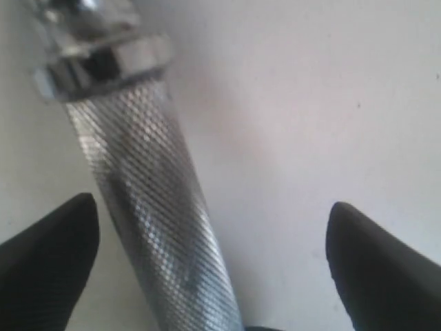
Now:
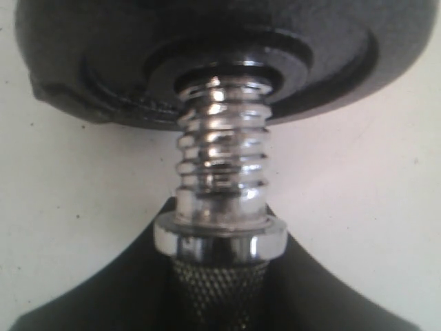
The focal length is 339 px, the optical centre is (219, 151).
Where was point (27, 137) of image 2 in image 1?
out of view
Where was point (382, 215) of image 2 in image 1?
out of view
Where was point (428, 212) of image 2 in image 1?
out of view
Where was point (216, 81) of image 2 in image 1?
out of view
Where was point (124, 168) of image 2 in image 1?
out of view
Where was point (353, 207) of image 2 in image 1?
out of view
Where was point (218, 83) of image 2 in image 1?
out of view
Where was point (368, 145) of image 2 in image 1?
out of view
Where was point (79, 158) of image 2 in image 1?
out of view
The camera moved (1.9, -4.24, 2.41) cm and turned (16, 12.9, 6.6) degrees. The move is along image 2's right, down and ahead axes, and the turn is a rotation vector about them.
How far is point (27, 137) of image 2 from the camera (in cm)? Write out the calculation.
Match in image 1: out of view, so can't triangulate
Depth ≈ 12.6 cm
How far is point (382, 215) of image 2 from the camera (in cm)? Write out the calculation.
Match in image 1: out of view, so can't triangulate
Depth ≈ 18.6 cm
